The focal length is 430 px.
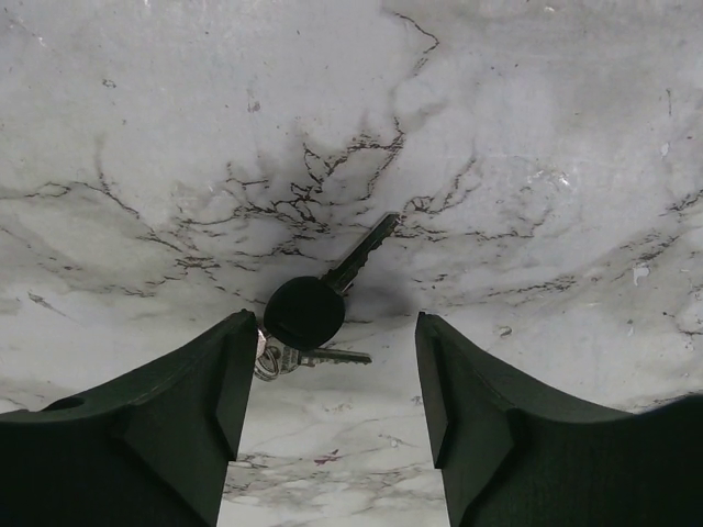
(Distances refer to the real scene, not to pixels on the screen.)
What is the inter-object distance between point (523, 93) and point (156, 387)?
0.397 ft

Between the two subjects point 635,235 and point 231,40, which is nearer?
point 231,40

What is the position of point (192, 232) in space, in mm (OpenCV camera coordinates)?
(-55, -12, 145)

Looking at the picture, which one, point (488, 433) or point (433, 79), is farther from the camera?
point (433, 79)

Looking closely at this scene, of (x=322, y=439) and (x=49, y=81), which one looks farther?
(x=322, y=439)

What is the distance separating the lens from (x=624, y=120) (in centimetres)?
12.7

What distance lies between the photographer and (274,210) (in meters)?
0.14

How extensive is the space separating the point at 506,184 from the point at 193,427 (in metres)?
0.11

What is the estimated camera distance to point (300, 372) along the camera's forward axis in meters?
0.17

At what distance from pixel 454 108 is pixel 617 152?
5.4 cm

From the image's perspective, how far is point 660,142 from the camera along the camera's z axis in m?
0.13

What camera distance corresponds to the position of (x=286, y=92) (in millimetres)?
123

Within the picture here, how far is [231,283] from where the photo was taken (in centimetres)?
15.5

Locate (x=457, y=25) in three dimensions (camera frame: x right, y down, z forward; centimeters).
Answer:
(2.8, -6.6, 11.5)

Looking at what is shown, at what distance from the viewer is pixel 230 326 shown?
0.405 ft

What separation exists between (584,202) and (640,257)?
0.03 meters

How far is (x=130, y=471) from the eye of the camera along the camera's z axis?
65 millimetres

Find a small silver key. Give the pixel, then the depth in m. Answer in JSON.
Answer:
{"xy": [330, 356], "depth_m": 0.171}
